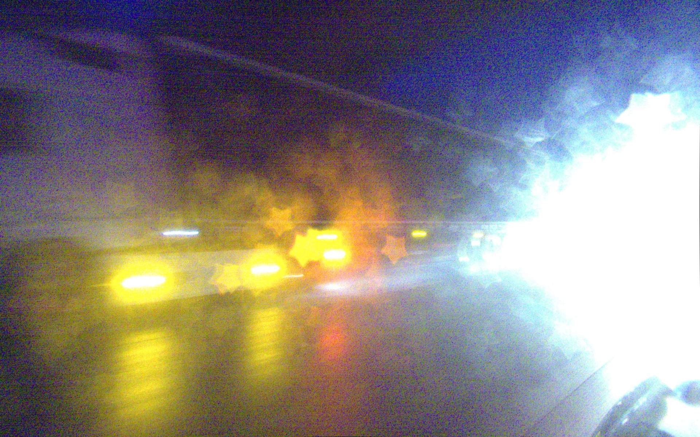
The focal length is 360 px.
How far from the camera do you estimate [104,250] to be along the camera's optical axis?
4.91 m

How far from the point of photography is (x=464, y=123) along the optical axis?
1.19m

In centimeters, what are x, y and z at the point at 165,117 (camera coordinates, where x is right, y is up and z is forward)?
(-264, 138, 532)

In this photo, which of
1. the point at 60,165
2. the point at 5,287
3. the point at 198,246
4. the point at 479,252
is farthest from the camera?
the point at 479,252

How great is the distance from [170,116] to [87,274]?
237cm

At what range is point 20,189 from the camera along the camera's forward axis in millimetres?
4296

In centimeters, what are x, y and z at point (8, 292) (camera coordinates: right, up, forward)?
(-390, -87, 420)

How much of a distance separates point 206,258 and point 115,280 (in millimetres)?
1237

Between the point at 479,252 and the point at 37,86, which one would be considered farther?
the point at 479,252

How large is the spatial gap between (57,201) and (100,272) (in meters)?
1.01

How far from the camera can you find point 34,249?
4.36 meters

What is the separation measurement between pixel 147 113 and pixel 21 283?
101 inches

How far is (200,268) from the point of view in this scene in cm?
558

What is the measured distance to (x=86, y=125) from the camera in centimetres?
468

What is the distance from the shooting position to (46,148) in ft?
14.5

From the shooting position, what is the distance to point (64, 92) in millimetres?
4567

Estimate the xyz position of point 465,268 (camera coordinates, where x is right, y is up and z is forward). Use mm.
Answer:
(3418, -1468, 10258)

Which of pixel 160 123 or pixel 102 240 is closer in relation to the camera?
pixel 102 240

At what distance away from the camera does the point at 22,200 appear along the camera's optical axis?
4287 millimetres

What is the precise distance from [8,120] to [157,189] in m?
1.74

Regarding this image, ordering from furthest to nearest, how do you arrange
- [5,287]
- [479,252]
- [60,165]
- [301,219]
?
[479,252] → [301,219] → [60,165] → [5,287]

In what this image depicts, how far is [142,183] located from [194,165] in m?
0.77
